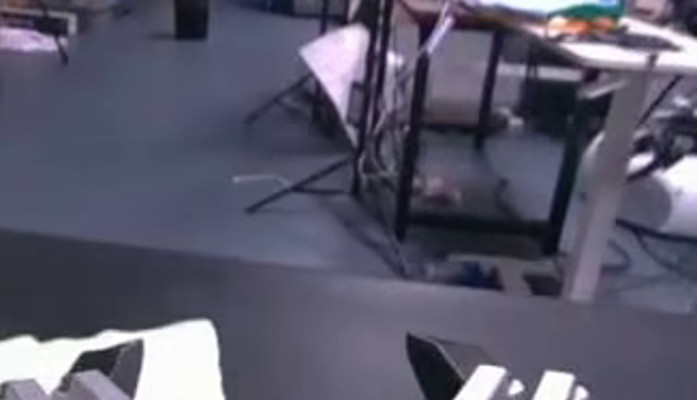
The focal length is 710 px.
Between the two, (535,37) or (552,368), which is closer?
(552,368)

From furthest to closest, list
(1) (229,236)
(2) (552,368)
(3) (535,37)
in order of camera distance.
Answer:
(1) (229,236), (3) (535,37), (2) (552,368)

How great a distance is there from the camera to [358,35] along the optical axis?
3.41 m

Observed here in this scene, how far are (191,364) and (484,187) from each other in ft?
8.52

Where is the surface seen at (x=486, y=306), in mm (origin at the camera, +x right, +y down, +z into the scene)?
(90, 72, 494)

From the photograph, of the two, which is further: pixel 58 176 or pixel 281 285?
pixel 58 176

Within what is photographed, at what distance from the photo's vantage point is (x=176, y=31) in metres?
5.13

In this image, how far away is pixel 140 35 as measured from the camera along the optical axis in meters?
5.00

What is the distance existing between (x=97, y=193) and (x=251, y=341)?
2.20 metres

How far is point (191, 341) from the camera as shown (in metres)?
0.41

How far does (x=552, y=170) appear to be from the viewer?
3.15 meters

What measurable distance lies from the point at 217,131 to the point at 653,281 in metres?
1.86

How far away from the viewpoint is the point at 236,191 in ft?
8.50

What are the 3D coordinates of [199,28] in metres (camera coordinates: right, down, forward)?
(-1.112, -1.271, 5.114)

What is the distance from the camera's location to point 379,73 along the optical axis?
2.29 m

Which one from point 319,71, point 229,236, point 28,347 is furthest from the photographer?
point 319,71

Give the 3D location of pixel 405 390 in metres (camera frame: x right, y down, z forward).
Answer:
(0.030, 0.106, 0.405)

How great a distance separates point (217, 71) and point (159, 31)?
4.001ft

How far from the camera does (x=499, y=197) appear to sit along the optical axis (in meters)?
2.81

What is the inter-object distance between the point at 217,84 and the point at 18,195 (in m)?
1.76

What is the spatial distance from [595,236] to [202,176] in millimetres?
1550

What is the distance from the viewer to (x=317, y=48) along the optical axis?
3.14 metres

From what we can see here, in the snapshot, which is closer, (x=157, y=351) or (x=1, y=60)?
(x=157, y=351)
